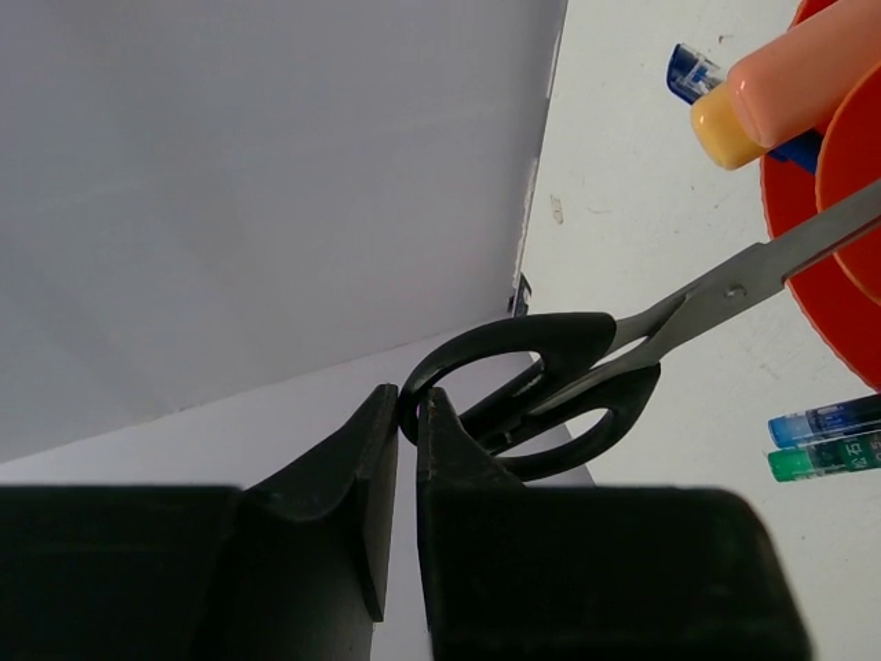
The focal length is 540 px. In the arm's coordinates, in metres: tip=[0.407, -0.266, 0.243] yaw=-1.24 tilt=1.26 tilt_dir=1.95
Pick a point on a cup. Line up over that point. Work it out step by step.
Cup: pixel (825, 277)
Going straight down, the gripper lands at: (809, 287)
Gap right in the picture ≈ 0.000 m
Gap up in the picture ≈ 0.004 m
Picture right, in the arm's axes = (cos(yaw), sin(yaw)) = (cos(-1.24), sin(-1.24)) = (0.325, -0.946)
Picture up, in the arm's axes = (-sin(yaw), cos(yaw)) = (0.946, 0.325)
Move = gap right × picture right + gap up × picture up = 0.000 × (0.325, -0.946) + 0.004 × (0.946, 0.325) = (0.004, 0.001) m
Goal = tip + move = (0.407, -0.266) + (0.004, 0.001) = (0.411, -0.265) m
Length of the move = √(0.004² + 0.001²) = 0.004 m
Lined up to begin with (within 0.02 m)? 0.004 < 0.02, so yes
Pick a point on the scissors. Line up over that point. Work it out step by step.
Scissors: pixel (549, 378)
Going straight down, the gripper lands at: (809, 287)
Gap right in the picture ≈ 0.011 m (as if seen from straight overhead; perspective puts the point's pixel left of the landing spot)
Gap up in the picture ≈ 0.009 m (as if seen from straight overhead; perspective puts the point's pixel below the landing spot)
Picture right, in the arm's axes = (cos(yaw), sin(yaw)) = (cos(-1.24), sin(-1.24)) = (0.325, -0.946)
Picture up, in the arm's axes = (-sin(yaw), cos(yaw)) = (0.946, 0.325)
Move = gap right × picture right + gap up × picture up = 0.011 × (0.325, -0.946) + 0.009 × (0.946, 0.325) = (0.012, -0.007) m
Goal = tip + move = (0.407, -0.266) + (0.012, -0.007) = (0.419, -0.273) m
Length of the move = √(0.012² + (-0.007)²) = 0.014 m
Lined up to begin with (within 0.02 m)? 0.014 < 0.02, so yes
